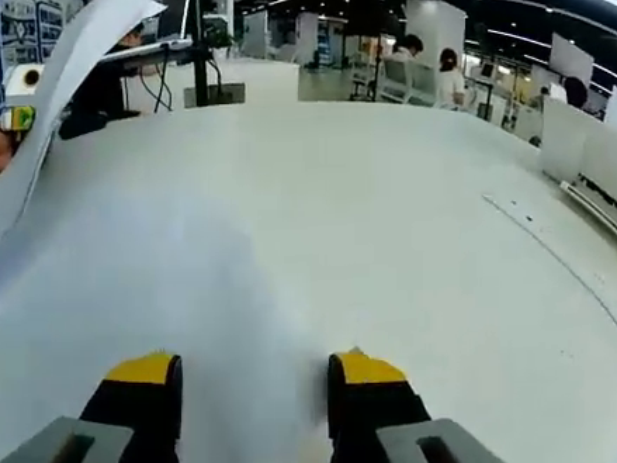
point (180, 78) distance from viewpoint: 1527 millimetres
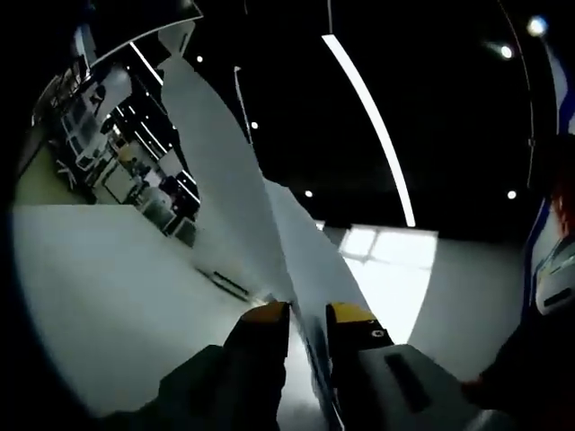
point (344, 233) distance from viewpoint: 3709 millimetres
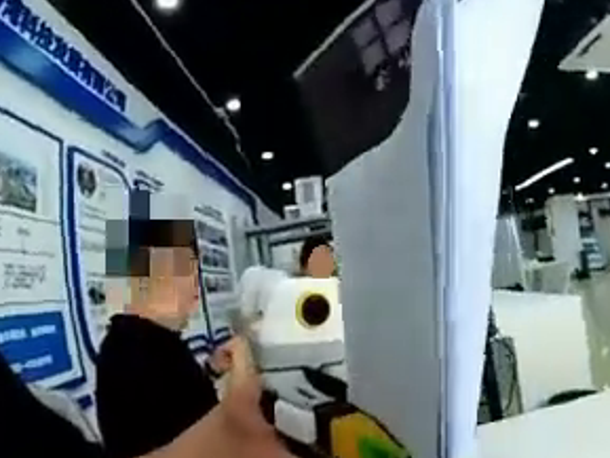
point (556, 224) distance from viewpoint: 4392 millimetres
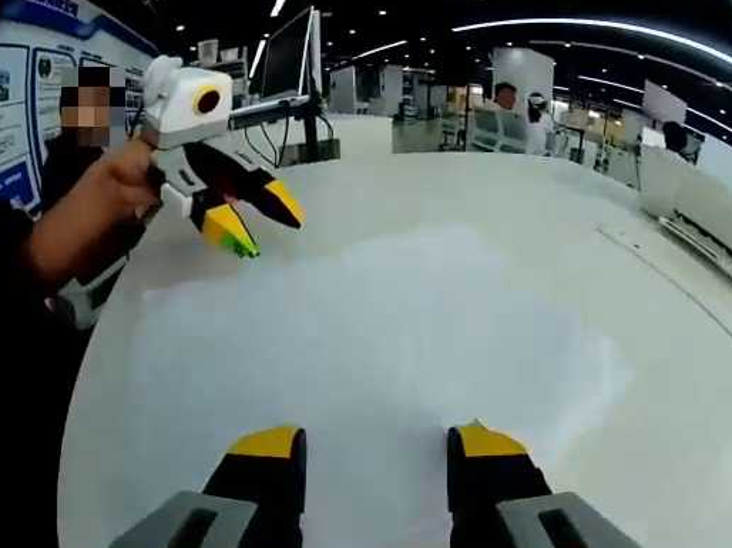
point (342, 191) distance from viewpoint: 402 millimetres
